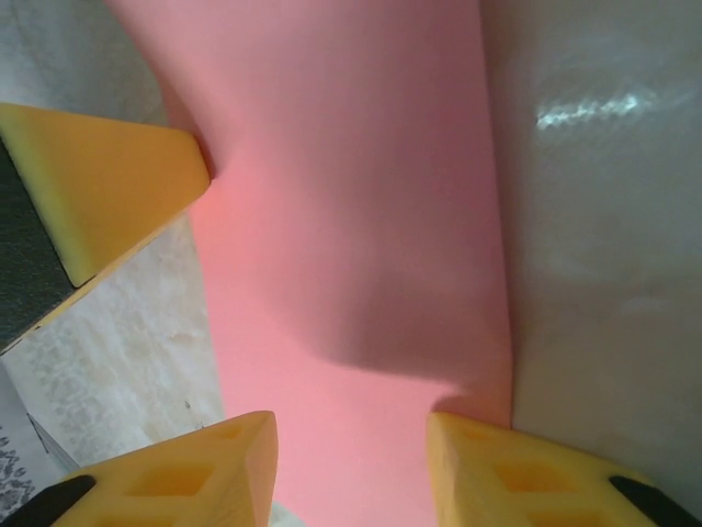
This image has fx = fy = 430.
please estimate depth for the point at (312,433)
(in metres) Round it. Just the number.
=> 0.12
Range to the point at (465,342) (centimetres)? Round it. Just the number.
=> 8
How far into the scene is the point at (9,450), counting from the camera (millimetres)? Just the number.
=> 626
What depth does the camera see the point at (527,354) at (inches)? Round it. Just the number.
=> 3
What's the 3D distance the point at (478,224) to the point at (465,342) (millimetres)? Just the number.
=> 22
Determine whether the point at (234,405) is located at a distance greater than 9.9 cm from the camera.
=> Yes.
